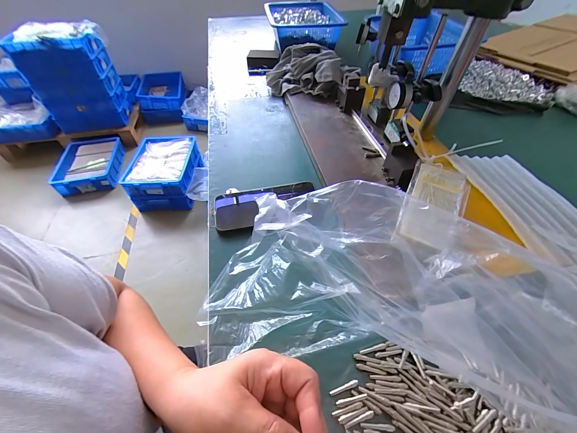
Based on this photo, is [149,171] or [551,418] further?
[149,171]

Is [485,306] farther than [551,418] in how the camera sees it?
Yes

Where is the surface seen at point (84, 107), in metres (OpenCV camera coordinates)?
(-1.401, -0.749, 1.779)

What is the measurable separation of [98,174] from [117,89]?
0.79m

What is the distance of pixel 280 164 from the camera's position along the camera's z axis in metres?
0.49

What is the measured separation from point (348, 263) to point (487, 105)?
1.985ft

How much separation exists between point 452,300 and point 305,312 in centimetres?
15.7

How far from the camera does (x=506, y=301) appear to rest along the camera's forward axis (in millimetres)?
275

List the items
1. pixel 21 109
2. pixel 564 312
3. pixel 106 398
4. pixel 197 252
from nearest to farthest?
pixel 106 398
pixel 564 312
pixel 197 252
pixel 21 109

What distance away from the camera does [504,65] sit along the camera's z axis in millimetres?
669

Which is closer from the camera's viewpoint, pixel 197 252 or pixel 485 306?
pixel 485 306

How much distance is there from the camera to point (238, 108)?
64.0cm

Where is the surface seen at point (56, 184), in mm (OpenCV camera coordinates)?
(-1353, -187, 1508)

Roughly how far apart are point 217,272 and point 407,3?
392 mm

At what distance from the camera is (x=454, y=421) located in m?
0.23

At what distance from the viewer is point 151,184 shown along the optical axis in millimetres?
1327

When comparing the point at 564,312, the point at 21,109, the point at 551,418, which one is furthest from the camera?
the point at 21,109

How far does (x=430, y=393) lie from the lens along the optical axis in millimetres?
241

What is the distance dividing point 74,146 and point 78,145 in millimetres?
40

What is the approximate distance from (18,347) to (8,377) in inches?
0.79

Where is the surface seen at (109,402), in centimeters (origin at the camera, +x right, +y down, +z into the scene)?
(-13.1, 13.6, 19.0)

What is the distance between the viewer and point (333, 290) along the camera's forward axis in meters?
0.25

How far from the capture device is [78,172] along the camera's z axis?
159.7cm
